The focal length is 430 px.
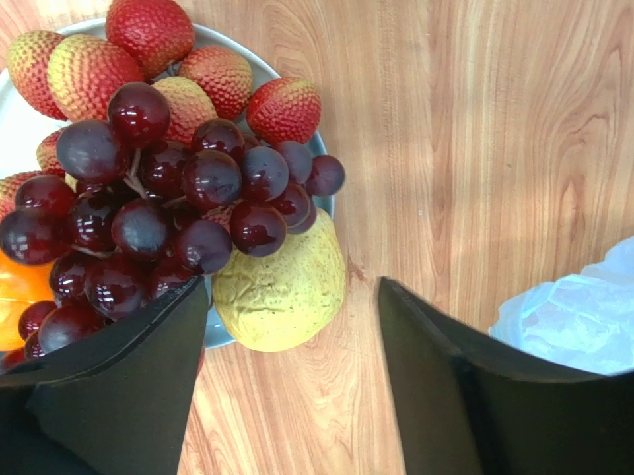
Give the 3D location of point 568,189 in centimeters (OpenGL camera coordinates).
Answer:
(17.3, 3.3, -30.1)

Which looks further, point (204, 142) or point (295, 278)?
point (295, 278)

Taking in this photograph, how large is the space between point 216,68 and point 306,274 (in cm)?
10.6

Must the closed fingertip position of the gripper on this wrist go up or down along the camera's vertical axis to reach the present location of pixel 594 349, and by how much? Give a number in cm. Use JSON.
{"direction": "down", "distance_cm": 3.8}

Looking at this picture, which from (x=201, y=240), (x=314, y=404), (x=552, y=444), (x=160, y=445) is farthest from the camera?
(x=314, y=404)

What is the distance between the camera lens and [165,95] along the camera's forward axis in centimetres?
15.8

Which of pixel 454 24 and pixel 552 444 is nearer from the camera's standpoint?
pixel 552 444

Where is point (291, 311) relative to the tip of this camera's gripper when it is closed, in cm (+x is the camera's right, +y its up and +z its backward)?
(-0.4, -2.0, -6.4)

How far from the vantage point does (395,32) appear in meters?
0.242

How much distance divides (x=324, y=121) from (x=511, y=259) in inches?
6.81

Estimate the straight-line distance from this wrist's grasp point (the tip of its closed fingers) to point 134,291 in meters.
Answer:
0.054

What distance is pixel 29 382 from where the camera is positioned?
2.03 inches

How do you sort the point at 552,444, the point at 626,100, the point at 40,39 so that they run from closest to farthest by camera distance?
the point at 552,444 < the point at 40,39 < the point at 626,100

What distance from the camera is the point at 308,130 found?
0.218 m

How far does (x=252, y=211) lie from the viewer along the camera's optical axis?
15.0 cm

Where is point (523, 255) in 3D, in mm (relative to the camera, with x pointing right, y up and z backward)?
(150, -13, -317)

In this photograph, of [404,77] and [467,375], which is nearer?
[467,375]

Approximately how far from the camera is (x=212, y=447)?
0.349 m

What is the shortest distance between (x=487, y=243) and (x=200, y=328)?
235 mm

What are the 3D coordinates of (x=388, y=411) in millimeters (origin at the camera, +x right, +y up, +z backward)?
(60, -147, -361)

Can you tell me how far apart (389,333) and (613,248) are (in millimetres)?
268

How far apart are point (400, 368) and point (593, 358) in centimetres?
15.0

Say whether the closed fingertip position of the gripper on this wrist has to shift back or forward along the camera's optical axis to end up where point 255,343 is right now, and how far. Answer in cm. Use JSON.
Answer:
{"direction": "forward", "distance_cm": 7.7}

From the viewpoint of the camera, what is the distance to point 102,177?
0.135m

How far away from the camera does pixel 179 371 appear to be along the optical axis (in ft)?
0.371

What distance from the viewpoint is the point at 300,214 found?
172mm

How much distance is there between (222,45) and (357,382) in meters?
0.263
